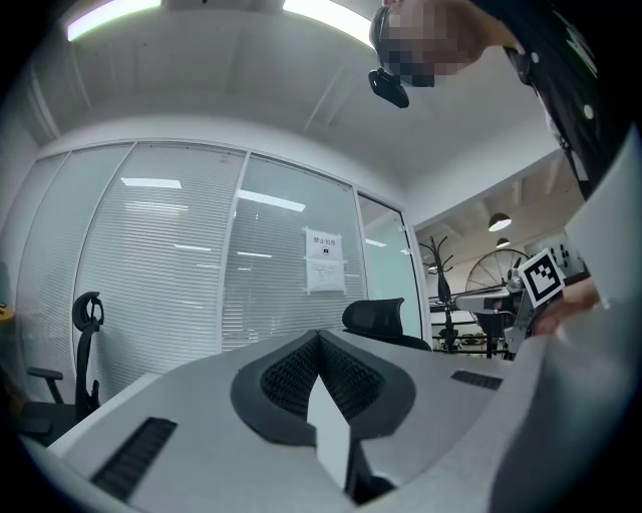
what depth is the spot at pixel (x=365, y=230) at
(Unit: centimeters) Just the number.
145.9
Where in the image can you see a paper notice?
(x=324, y=263)
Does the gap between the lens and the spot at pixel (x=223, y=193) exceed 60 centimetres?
Yes
